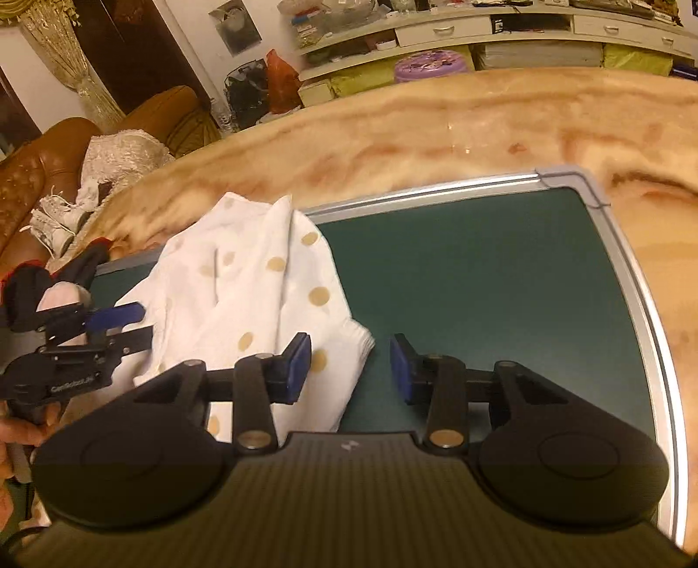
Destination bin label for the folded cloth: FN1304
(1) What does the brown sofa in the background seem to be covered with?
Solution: Leather or faux leather
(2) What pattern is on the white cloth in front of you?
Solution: It has a pattern of tan polka dots.
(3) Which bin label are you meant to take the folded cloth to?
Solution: The folded cloth should go to the bin labelled FN1304.
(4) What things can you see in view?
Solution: I can see a spotted white cloth, a dark green board with a silver frame, black grippers, a hand, a brown sofa, an orange bag and a white shelf unit with drawers.
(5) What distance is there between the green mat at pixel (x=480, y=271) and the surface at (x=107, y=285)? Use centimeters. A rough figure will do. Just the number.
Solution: 40
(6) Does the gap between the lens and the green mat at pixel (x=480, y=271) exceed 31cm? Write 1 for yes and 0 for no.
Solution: 0
